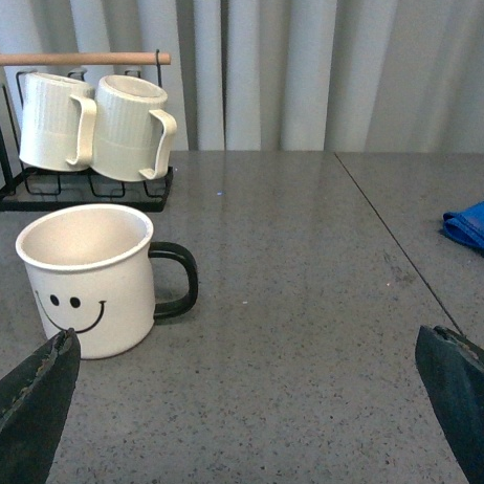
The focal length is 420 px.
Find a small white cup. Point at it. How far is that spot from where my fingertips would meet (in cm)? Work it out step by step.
Where the fingertips would meet: at (234, 337), depth ≈ 10.0 cm
Small white cup: at (60, 110), depth ≈ 45.7 cm
Forward = object depth − fingertip depth = 45.7 − 10.0 = 35.7 cm
Right of the fingertips ≈ -16.4 cm
Down from the fingertips ≈ -16.9 cm
Distance = √(forward² + right² + down²) = √(35.7² + (-16.4)² + (-16.9)²) = 42.8 cm
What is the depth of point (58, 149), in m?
0.474
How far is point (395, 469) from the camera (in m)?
0.233
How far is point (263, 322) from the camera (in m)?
0.344
